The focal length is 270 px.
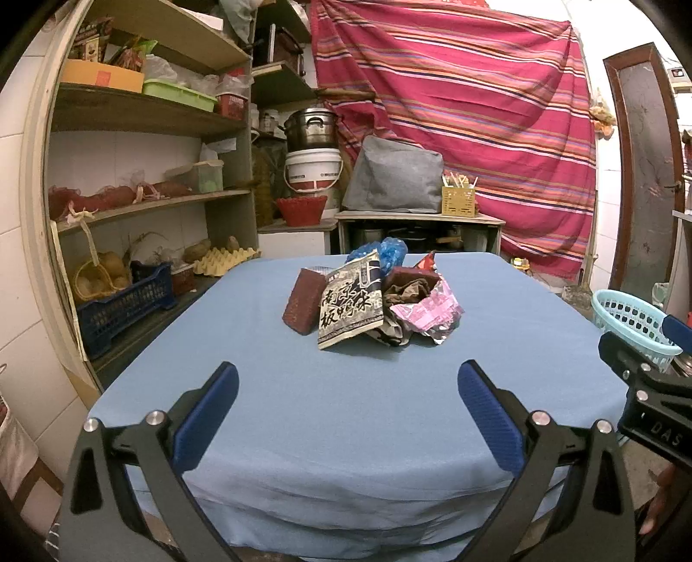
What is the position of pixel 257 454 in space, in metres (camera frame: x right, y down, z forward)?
(-0.074, 0.142, 0.181)

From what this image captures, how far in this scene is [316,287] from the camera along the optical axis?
1.184ft

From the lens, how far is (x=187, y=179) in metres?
0.77

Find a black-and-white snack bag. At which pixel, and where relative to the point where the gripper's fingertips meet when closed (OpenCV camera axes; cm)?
(351, 301), offset (0.6, -1.5, 18.3)

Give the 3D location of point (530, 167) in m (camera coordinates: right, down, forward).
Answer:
(1.118, -0.708, 1.220)

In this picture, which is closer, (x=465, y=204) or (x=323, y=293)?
(x=323, y=293)

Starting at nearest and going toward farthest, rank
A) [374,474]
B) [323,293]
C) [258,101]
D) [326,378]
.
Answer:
[374,474] → [326,378] → [323,293] → [258,101]

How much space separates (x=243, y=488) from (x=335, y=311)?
0.23 m

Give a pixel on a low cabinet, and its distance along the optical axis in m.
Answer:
[415,229], 1.245 m

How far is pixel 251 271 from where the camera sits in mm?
629

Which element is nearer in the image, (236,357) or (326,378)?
(326,378)

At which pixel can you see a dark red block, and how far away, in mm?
(302, 301), 371 mm

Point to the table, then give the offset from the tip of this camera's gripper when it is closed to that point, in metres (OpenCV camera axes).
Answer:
(346, 410), offset (0.000, 0.083, 0.098)

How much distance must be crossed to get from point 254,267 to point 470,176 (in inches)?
51.07

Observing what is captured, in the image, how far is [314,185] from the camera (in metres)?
1.27

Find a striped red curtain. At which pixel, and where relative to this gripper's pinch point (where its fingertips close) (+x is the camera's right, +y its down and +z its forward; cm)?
[476,107], offset (74.0, -104.1, 100.8)

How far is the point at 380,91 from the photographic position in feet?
4.04

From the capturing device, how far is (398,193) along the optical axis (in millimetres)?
1173

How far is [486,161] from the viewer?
4.165 ft

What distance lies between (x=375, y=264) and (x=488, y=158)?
141.2 cm

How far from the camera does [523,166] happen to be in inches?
48.34

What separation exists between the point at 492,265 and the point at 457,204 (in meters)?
0.59

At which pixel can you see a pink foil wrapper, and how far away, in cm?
(425, 311), 31.2 cm
